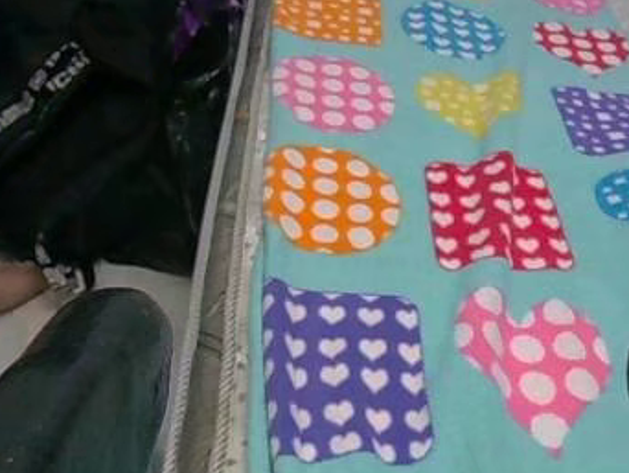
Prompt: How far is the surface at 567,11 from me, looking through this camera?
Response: The depth is 100.9 centimetres.

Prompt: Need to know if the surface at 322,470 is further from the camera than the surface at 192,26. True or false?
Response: False.

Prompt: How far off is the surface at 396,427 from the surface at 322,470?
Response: It's about 5.9 centimetres.

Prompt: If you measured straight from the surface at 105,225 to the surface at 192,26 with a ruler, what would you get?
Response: About 30.6 centimetres, straight-line.

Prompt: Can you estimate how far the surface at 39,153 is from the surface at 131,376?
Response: It's about 107.2 centimetres.

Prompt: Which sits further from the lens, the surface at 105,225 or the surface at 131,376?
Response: The surface at 105,225 sits farther back.

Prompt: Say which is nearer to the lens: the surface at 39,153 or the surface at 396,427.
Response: Should be the surface at 396,427.

